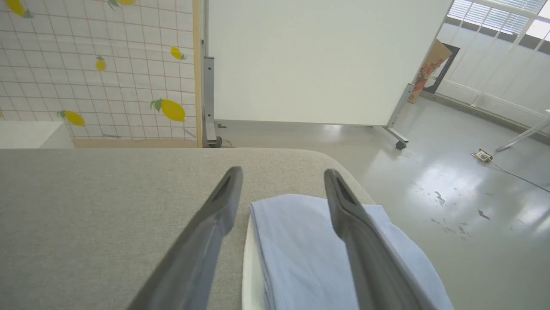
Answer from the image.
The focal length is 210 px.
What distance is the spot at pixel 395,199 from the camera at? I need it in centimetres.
90.1 cm or so.
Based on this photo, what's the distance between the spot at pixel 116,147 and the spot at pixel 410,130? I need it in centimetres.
Around 175.9 cm, point to point.
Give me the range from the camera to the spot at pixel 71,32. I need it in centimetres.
Close to 58.6 cm.
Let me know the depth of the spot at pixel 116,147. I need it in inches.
About 32.5 in from the camera.
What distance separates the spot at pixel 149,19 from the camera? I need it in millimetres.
Roughly 620 mm from the viewpoint.
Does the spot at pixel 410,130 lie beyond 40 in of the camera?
Yes.
